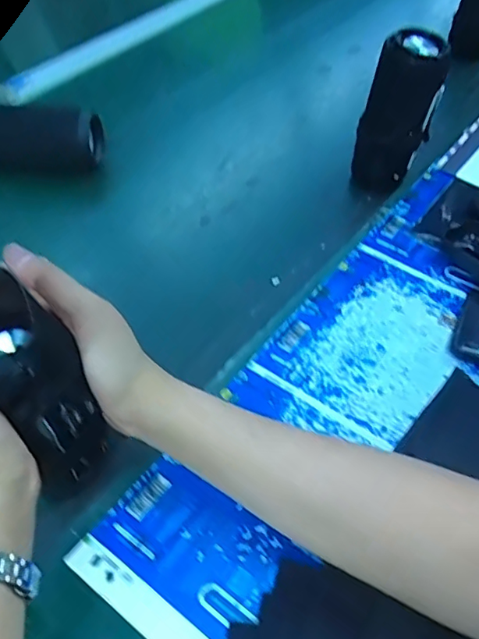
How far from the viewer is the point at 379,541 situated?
0.283 meters

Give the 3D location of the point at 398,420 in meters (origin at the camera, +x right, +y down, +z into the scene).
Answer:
(0.119, 0.076, 0.407)

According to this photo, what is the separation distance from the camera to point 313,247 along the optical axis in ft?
1.768

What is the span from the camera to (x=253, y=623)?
0.311m

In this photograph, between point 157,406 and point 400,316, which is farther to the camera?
point 400,316

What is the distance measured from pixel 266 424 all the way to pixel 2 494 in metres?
0.145

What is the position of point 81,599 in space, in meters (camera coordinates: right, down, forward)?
(-0.096, 0.170, 0.321)

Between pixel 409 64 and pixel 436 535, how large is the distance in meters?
0.400

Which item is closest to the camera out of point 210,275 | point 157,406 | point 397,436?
point 157,406

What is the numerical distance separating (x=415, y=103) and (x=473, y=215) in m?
0.120

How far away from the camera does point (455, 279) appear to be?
1.637 feet

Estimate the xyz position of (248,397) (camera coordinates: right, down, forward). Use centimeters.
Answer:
(0.7, 6.1, 42.1)

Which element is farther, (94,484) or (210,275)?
(210,275)

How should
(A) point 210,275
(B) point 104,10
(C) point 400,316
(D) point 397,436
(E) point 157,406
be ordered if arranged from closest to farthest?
(E) point 157,406 → (D) point 397,436 → (C) point 400,316 → (A) point 210,275 → (B) point 104,10

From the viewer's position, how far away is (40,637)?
0.308 metres

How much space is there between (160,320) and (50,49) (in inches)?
36.39

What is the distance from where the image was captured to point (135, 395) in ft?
1.011

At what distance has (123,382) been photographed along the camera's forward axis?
305 millimetres

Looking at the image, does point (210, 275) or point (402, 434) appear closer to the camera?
point (402, 434)

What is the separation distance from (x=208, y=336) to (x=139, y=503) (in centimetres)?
18.4

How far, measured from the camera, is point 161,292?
1.819 ft

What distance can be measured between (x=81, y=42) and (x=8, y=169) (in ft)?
2.385

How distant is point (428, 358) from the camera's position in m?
0.446
